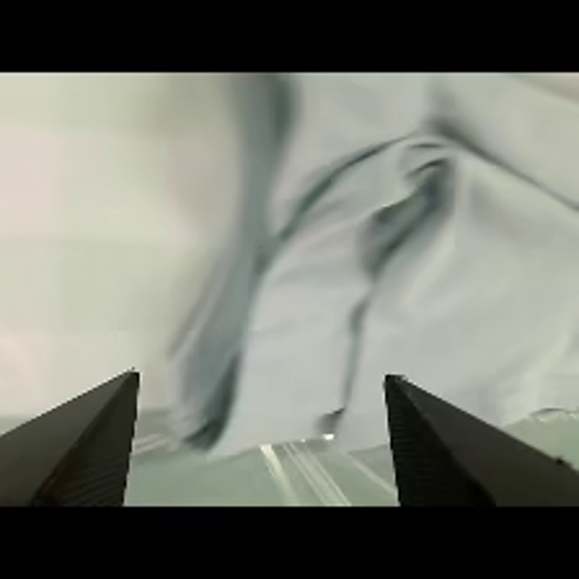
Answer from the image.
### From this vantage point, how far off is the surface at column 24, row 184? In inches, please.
Roughly 8.1 in

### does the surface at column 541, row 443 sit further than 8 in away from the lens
Yes

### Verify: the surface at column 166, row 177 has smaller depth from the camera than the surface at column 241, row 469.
Yes

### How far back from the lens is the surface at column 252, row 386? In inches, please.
Roughly 11.5 in

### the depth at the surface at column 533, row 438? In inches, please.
Roughly 16.6 in

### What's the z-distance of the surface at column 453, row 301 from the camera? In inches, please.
Roughly 12.8 in

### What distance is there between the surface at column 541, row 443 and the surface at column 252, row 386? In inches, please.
Roughly 9.6 in

